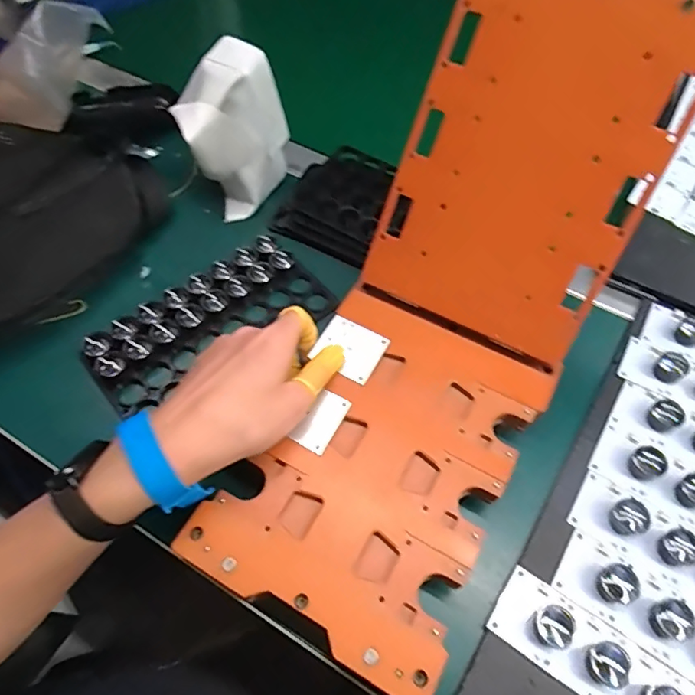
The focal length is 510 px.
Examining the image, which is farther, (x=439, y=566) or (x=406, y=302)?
(x=406, y=302)

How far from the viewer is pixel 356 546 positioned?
316 millimetres

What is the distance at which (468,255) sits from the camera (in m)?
0.37

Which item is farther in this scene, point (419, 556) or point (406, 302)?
point (406, 302)

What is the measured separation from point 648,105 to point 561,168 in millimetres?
57

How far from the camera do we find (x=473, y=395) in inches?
14.63

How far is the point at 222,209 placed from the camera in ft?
1.66

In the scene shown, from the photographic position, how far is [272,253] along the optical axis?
1.506 ft

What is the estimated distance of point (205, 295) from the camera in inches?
17.12

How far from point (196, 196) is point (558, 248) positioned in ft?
1.14

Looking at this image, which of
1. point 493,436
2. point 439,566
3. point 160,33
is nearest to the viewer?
point 439,566

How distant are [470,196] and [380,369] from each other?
139 mm

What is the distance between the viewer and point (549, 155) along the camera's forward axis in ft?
1.11

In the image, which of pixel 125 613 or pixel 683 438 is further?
pixel 125 613

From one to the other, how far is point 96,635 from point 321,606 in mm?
723

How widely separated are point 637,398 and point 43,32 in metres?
0.58

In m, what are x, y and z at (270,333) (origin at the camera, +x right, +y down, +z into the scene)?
(-0.051, -0.009, 0.343)

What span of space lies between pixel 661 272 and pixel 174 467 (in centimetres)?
43.6

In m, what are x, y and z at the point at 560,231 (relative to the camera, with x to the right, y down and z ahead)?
(0.144, -0.078, 0.346)

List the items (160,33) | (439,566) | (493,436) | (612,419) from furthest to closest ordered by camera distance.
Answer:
(160,33) > (612,419) > (493,436) > (439,566)

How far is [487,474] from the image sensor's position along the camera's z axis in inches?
13.43

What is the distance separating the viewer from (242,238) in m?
0.50

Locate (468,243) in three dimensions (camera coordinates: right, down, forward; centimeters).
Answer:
(8.7, -7.5, 37.0)
